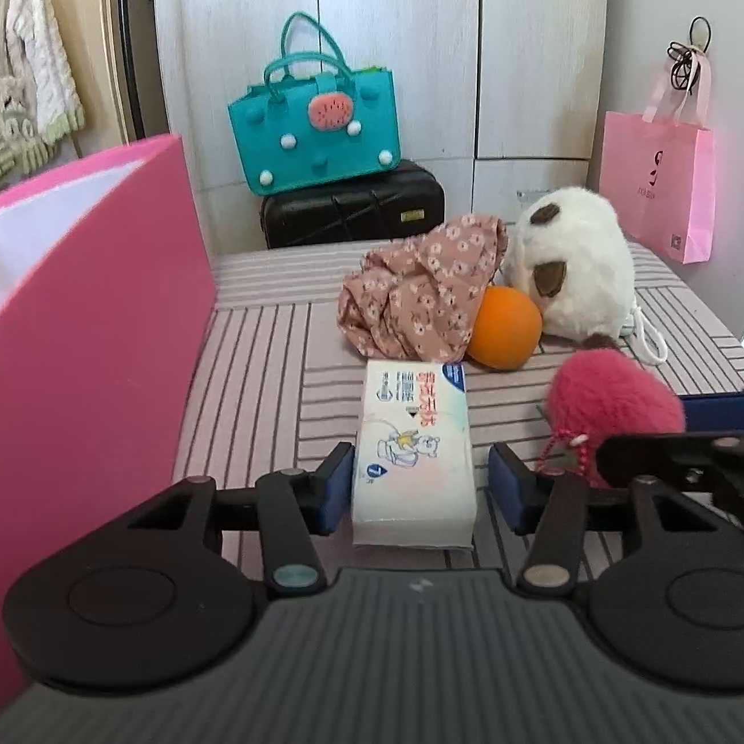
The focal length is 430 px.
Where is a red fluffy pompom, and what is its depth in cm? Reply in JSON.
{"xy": [611, 400], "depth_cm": 13.5}
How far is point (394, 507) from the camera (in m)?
0.136
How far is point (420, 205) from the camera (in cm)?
78.0
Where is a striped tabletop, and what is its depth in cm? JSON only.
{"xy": [256, 366], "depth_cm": 21.1}
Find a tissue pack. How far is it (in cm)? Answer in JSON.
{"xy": [414, 451], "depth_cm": 14.9}
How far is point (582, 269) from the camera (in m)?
0.194
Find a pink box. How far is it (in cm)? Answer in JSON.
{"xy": [73, 343], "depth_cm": 9.6}
